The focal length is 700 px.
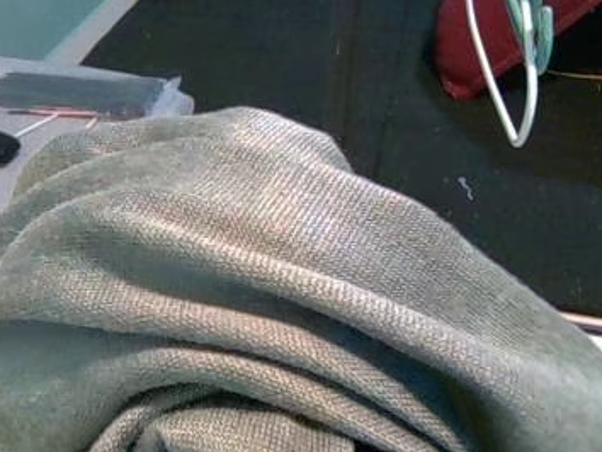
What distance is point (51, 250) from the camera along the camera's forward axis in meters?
0.08

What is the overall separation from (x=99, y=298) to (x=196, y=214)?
0.01 meters

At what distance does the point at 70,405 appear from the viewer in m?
0.08

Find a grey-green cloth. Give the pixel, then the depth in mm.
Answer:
[252, 308], 74 mm

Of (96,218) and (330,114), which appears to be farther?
(330,114)

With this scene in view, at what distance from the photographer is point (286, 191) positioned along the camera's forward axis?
82 mm

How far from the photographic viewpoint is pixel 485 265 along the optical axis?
88 mm

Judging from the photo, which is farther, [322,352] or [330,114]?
[330,114]

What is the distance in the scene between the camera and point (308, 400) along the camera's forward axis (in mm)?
71

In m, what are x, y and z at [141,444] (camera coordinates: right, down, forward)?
(-0.017, 0.024, 0.075)

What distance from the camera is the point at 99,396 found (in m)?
0.08

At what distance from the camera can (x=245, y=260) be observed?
73 mm

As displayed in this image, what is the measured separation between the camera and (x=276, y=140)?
0.09 metres

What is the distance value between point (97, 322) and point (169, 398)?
1.2cm

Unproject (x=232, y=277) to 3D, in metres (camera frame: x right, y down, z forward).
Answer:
(-0.007, 0.005, 0.073)
